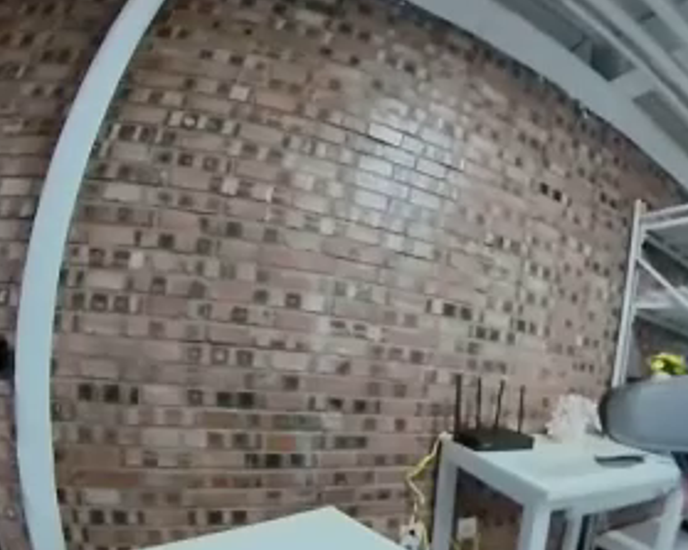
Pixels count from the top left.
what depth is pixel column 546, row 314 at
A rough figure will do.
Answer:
1.3 metres.
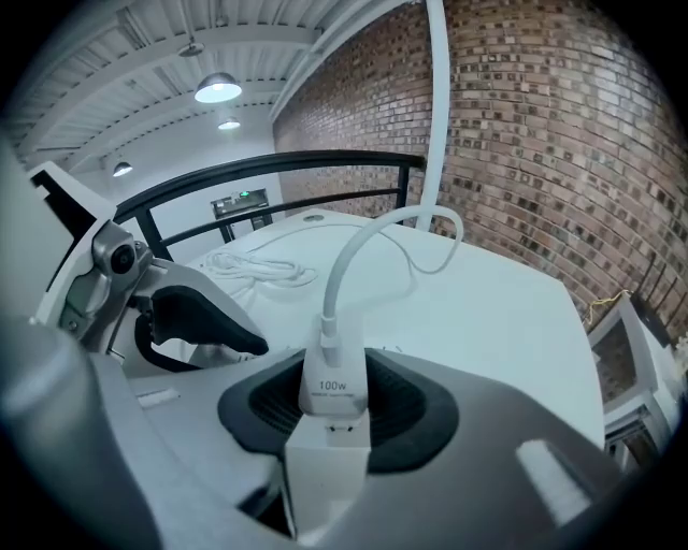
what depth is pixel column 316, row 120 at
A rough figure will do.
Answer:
1.8 metres.
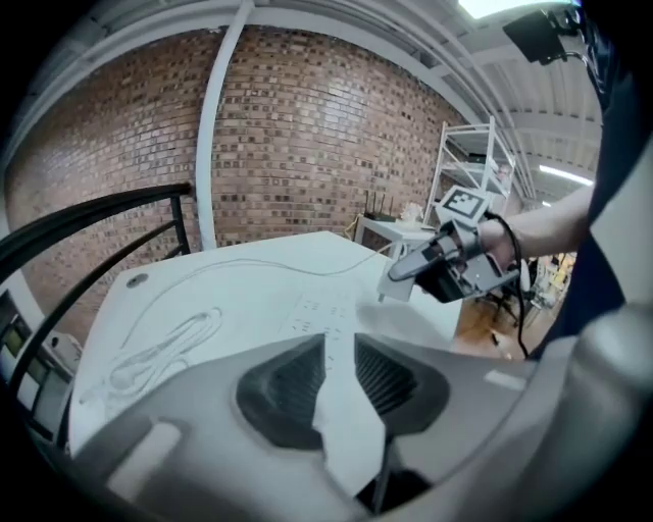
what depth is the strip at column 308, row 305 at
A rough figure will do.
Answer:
0.3 metres.
